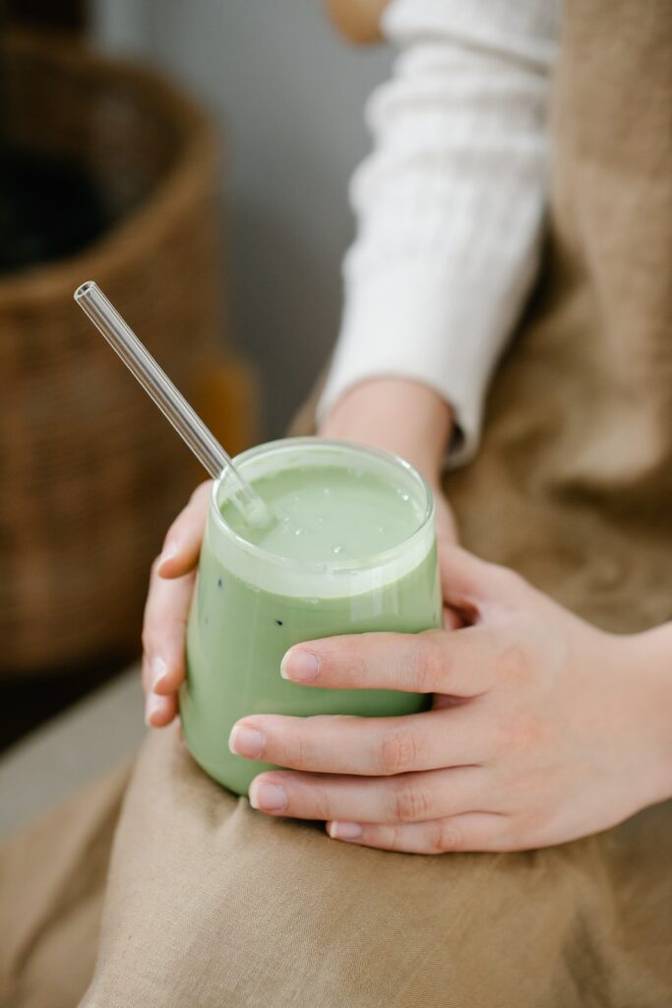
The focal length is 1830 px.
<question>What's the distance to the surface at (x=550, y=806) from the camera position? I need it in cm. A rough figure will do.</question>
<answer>65</answer>
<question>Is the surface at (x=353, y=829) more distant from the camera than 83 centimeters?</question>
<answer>Nope</answer>
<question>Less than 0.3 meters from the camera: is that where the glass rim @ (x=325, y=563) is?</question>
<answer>Nope</answer>
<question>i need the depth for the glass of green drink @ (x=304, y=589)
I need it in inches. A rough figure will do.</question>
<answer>23</answer>
